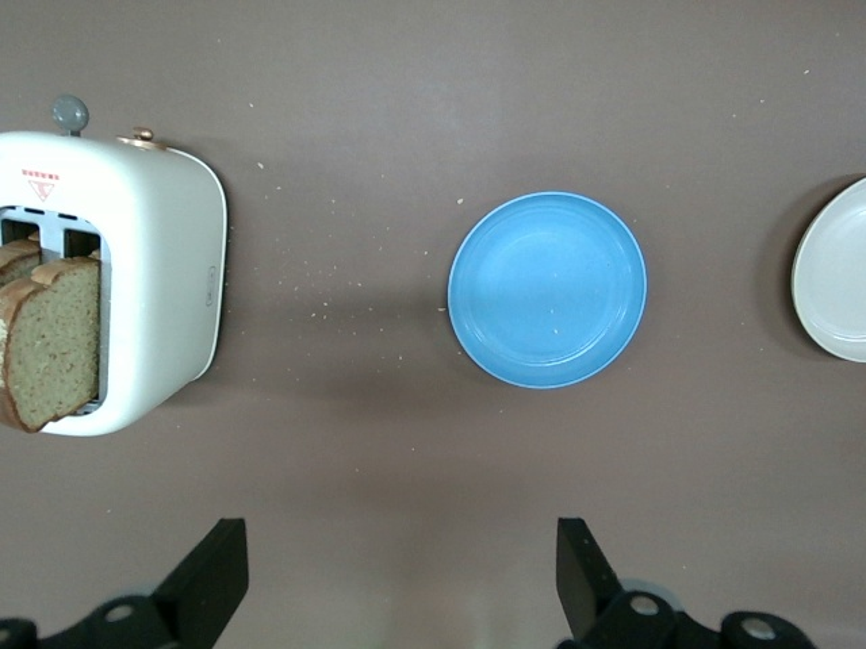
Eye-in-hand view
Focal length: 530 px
The gripper is lined up with the toaster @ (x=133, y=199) once it moves 8.0 inches to the left and 5.4 inches up.
For alignment with the bread slice @ (x=49, y=310), the direction of travel is left.
To line the gripper up with the blue plate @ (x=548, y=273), it needs to move 4.8 inches to the right.
Ignoring sideways offset, the bread slice @ (x=49, y=310) is ahead of the fingertips along the gripper's pointing direction by 7.1 inches.
In the tool frame, the up-or-down offset from the tool line to the bread slice @ (x=49, y=310) is 2.3 inches up.
